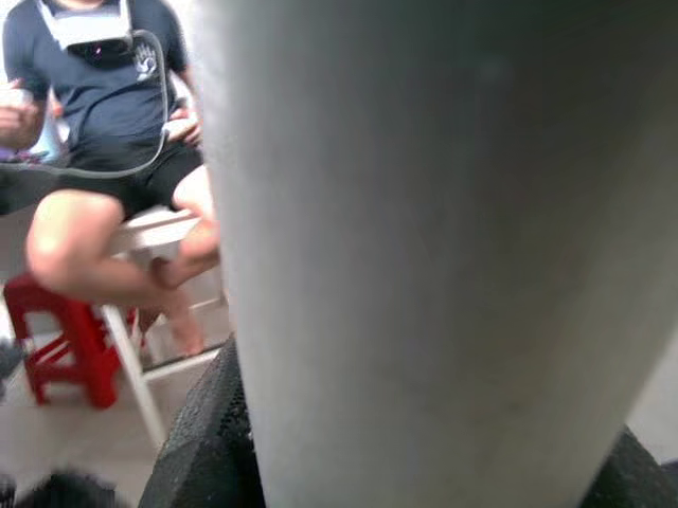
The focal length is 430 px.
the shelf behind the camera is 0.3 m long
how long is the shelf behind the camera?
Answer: 0.3 m
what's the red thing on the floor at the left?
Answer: a plastic stool
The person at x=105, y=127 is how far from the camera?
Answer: About 1.002 metres.
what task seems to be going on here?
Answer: it looks like a big grey object is being held or handled right in front of the camera, though the exact task isn't clear.
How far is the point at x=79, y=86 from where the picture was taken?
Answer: About 0.988 metres.
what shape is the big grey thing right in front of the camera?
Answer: roughly a cylinder, narrowing downwards
